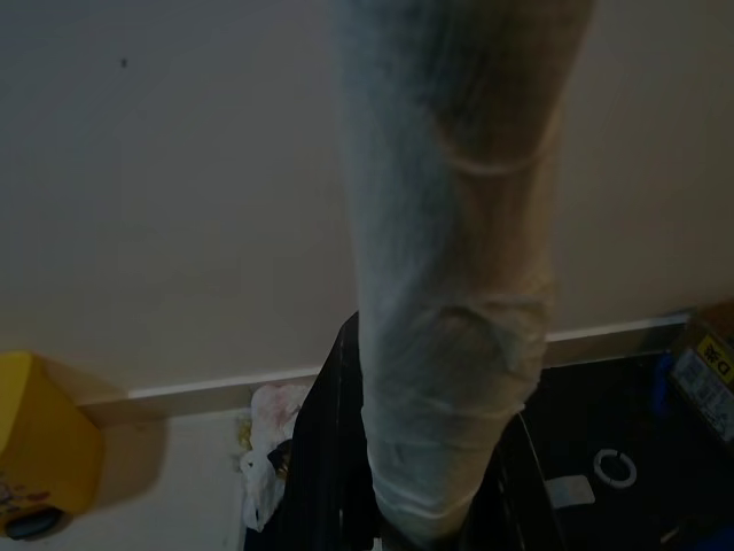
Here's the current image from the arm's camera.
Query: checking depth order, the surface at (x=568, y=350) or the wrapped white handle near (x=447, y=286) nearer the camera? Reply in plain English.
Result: The nearer to the camera, of the surface at (x=568, y=350) and the wrapped white handle near (x=447, y=286), is the wrapped white handle near (x=447, y=286).
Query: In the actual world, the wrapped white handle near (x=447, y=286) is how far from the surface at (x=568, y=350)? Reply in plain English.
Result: The estimated distance from the surface at (x=568, y=350) to the wrapped white handle near (x=447, y=286) is 81.8 centimetres.
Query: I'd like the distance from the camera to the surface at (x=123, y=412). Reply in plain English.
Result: The depth of the surface at (x=123, y=412) is 82.7 centimetres.
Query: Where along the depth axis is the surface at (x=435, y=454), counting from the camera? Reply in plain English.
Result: From where the picture was taken, the surface at (x=435, y=454) is about 6.1 centimetres away.
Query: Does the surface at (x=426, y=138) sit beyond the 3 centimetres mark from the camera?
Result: yes
